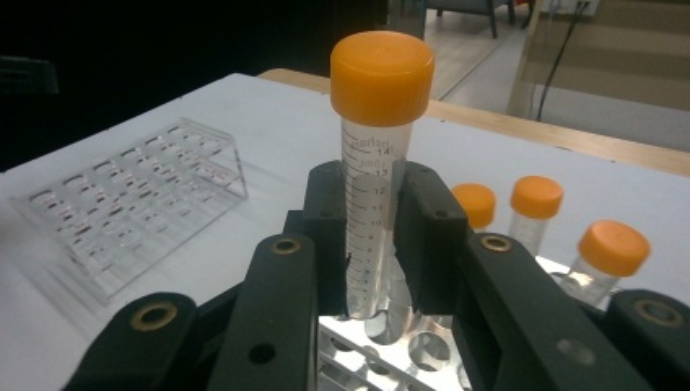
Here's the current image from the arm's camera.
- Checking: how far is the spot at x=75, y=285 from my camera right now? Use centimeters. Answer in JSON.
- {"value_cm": 28.6}
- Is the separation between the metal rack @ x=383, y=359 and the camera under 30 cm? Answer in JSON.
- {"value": true}
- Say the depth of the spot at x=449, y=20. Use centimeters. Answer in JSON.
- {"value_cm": 379.6}
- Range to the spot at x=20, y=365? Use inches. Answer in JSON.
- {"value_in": 9.3}
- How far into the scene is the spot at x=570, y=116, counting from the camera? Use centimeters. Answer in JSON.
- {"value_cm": 193.0}
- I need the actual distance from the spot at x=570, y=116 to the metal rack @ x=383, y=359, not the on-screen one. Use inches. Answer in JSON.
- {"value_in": 87.1}
